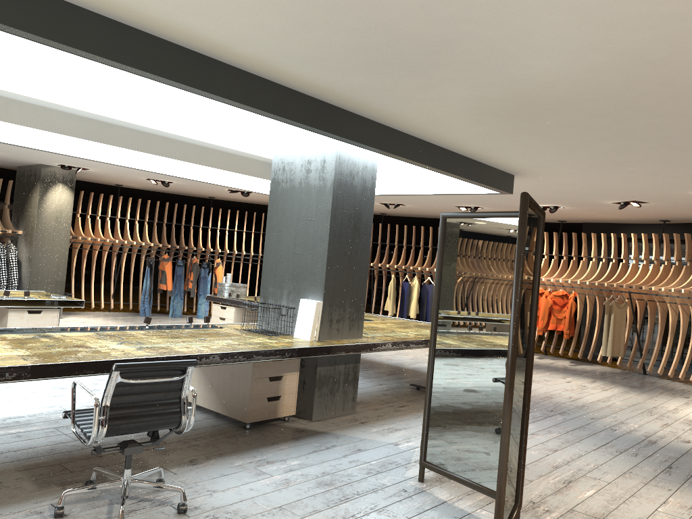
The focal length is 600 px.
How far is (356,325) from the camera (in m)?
5.95

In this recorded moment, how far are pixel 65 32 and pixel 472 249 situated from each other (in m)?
2.77

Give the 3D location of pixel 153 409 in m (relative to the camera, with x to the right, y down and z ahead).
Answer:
(-1.05, 0.88, 3.29)

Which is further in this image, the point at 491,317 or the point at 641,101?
the point at 641,101

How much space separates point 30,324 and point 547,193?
7105 mm

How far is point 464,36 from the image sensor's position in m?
3.30

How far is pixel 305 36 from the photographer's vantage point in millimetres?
3509

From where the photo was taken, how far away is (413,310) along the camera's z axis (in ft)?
42.2

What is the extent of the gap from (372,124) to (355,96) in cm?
74

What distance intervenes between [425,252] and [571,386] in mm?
12629

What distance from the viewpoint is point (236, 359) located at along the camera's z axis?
4444mm

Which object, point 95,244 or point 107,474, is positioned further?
point 95,244

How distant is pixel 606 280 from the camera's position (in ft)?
36.8

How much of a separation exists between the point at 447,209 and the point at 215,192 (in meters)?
5.01

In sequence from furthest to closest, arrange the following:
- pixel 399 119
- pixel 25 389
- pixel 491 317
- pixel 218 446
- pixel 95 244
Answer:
pixel 95 244 > pixel 25 389 > pixel 399 119 > pixel 218 446 > pixel 491 317

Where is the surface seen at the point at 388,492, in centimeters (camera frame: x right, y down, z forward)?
(28, 160, 392)

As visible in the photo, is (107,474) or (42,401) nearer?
(107,474)

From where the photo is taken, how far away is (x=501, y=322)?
3.77m

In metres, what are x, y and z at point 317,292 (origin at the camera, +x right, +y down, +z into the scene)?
(-0.26, 0.40, 5.61)

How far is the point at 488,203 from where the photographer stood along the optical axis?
10689 millimetres

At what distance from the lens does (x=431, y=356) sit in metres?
4.19

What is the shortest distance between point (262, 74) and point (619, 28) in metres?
2.37

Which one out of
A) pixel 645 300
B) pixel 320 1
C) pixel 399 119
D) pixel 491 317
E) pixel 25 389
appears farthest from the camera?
pixel 645 300
